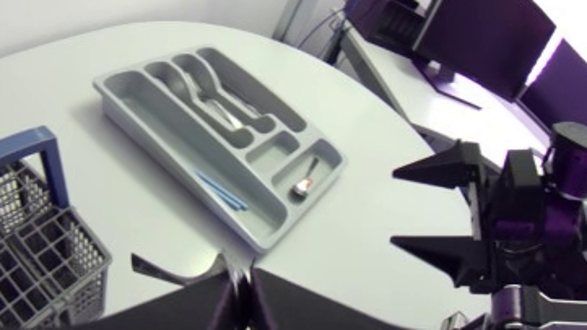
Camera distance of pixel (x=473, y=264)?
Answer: 11.1 inches
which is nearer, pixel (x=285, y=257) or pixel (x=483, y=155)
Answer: pixel (x=285, y=257)
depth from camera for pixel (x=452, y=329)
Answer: 18.9 inches
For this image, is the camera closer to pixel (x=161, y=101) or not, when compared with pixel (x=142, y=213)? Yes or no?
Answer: no
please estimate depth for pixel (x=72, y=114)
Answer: 19.4 inches
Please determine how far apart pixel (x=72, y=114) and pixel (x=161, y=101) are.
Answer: 5.7 inches
